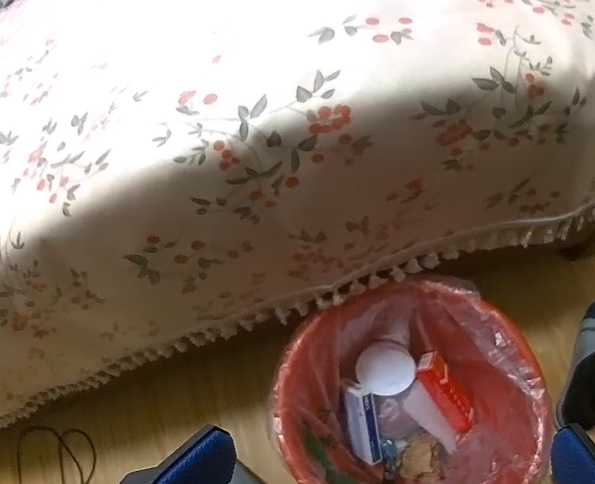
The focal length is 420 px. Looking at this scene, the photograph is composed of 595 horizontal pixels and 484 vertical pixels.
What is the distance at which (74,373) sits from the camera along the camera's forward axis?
46.9cm

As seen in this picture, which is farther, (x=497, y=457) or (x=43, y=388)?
(x=43, y=388)

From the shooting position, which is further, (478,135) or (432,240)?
(432,240)

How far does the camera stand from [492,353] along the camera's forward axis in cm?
41.7

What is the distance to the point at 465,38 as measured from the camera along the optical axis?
266mm

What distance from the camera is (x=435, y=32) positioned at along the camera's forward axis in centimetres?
27.3

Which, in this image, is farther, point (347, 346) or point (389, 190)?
point (347, 346)

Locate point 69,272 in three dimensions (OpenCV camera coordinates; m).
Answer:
(-0.196, 0.017, 0.318)

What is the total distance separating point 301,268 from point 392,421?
343mm

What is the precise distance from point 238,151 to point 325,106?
0.205 feet

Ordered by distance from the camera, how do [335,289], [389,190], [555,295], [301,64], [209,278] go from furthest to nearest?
[555,295] → [335,289] → [209,278] → [389,190] → [301,64]

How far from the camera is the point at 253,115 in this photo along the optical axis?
0.267 m

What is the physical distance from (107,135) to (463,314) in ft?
1.326

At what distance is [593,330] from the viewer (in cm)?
59.6

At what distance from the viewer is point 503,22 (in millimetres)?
273

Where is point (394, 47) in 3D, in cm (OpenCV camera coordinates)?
(6.2, -14.2, 27.1)

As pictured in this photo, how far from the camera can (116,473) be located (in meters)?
0.713

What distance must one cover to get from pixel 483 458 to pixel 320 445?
21.2cm

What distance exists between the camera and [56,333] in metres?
0.383

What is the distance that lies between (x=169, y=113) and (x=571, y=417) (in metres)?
0.699

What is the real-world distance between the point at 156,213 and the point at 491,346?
372 millimetres

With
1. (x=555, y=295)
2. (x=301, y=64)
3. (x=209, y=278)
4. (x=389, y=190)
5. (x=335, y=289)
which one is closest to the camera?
(x=301, y=64)

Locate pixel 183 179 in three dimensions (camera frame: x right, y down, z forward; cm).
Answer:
(-7.8, -4.4, 27.7)
